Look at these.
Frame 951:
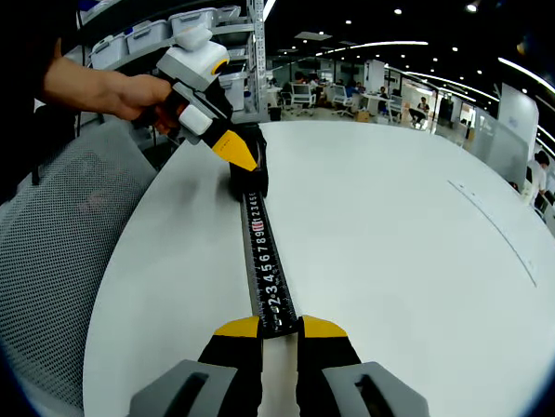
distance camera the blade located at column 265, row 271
roughly 14.1 centimeters
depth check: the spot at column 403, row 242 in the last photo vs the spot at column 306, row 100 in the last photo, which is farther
the spot at column 306, row 100 in the last photo
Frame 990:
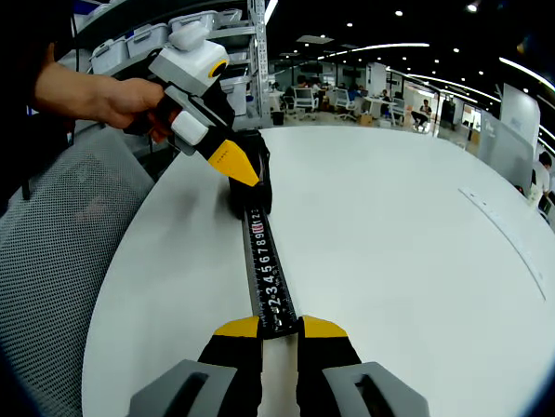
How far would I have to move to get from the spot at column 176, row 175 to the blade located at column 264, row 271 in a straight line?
roughly 29.7 centimeters
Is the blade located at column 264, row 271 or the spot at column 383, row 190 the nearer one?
the blade located at column 264, row 271
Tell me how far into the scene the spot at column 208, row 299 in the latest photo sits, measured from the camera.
roughly 13.8 centimeters
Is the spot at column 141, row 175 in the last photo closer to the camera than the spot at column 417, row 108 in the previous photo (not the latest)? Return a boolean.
true
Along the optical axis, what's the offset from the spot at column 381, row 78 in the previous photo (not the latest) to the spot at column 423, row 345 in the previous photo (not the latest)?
roughly -413.3 centimeters
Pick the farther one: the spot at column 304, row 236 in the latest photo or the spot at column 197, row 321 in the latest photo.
the spot at column 304, row 236 in the latest photo
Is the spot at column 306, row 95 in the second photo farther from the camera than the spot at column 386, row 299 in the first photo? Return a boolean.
true
